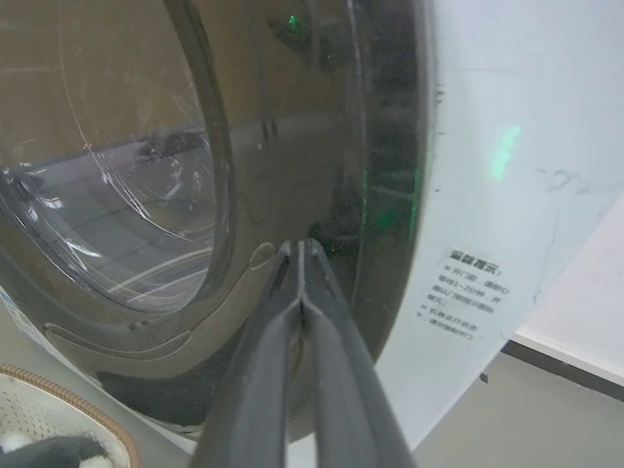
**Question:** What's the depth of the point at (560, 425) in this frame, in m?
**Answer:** 0.640 m.

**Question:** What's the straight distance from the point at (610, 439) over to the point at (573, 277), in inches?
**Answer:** 13.7 in.

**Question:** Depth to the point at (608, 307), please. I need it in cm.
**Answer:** 62.1 cm.

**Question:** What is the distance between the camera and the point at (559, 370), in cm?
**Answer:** 72.4 cm.

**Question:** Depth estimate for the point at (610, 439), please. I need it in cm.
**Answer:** 63.1 cm.

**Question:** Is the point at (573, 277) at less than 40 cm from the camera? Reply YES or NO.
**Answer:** NO.

